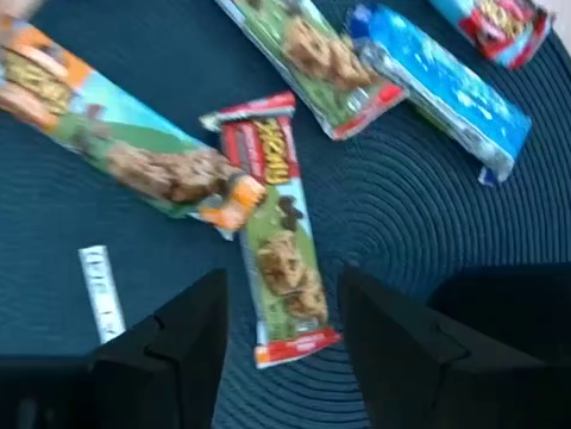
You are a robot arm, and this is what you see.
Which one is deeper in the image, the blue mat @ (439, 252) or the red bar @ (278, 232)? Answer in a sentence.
The blue mat lies farther out.
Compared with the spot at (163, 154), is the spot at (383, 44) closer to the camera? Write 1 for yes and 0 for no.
0
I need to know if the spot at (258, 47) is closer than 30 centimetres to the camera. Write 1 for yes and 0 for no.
1
